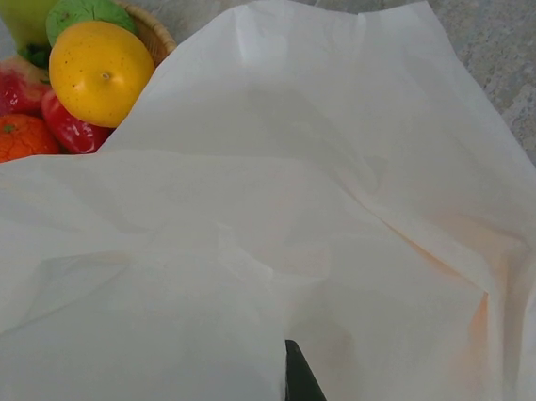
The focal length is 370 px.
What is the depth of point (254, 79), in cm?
21.5
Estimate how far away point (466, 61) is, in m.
0.24
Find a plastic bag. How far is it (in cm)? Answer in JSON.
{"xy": [310, 181], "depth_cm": 21.7}
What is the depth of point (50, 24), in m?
0.30
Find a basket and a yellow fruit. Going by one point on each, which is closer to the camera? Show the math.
Basket: at (155, 37), depth: about 31.8 cm
Yellow fruit: at (101, 65), depth: about 25.5 cm
Comparison: 25.5 < 31.8
Closer to the camera: yellow fruit
